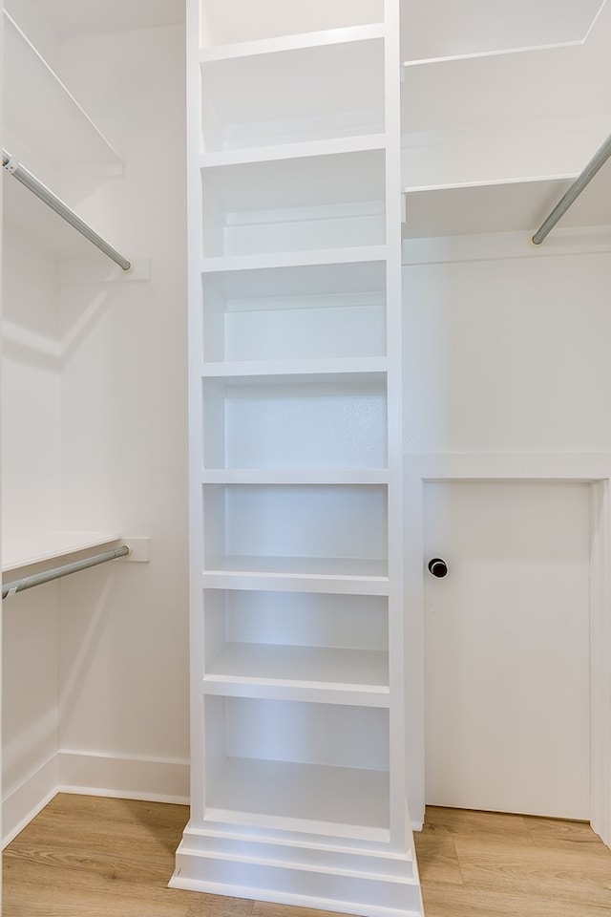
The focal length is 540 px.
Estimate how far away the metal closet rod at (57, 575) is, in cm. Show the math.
Endpoints: (1, 592), (129, 548)
Actual size ≈ 35.5 cm
Apparent size = sqrt((129 - 1)^2 + (592 - 548)^2) = 135 px
Distance from the camera = focal length * actual size / apparent size = 540 * 35.5 / 135 = 142.0 cm
